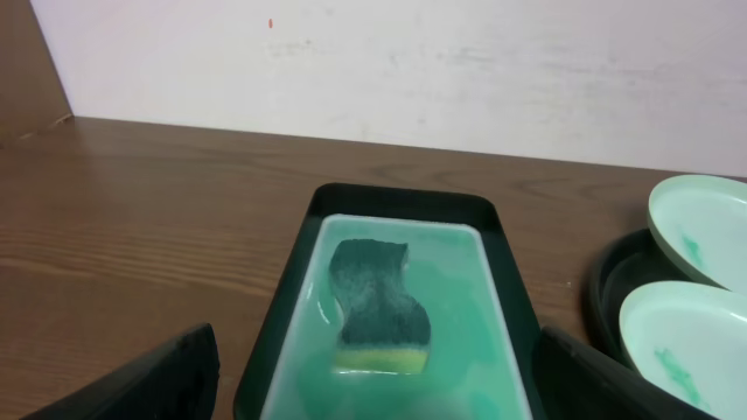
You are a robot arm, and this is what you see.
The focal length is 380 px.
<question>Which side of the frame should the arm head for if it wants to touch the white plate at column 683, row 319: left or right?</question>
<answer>Right</answer>
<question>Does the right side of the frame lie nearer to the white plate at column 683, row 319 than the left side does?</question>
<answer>Yes</answer>
